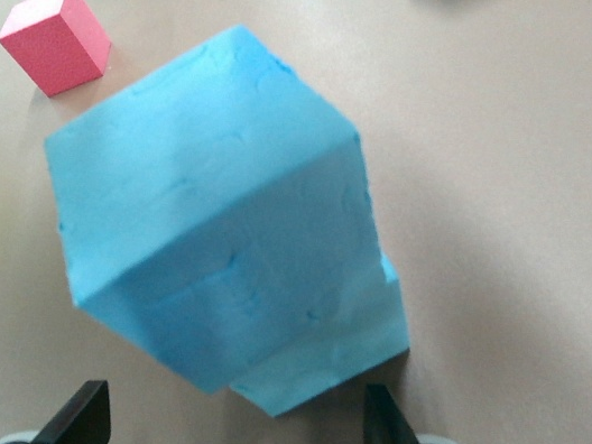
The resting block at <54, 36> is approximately 0.08 m in width.
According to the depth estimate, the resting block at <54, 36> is 0.35 m from the camera.
